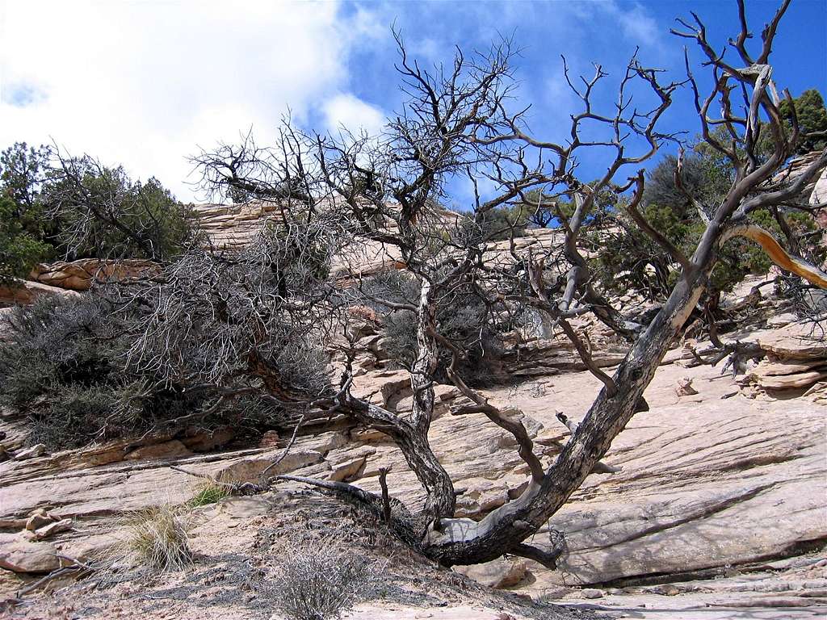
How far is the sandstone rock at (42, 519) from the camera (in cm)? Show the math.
Edge pixels: (25, 529), (52, 516)
Real size ≈ 30.8 cm
Size in pixels = sqrt((52 - 25)^2 + (529 - 516)^2) = 30 px
Focal length ≈ 640 px
Depth = focal length * real size / size in pixels = 640 * 30.8 / 30 = 657.1 cm
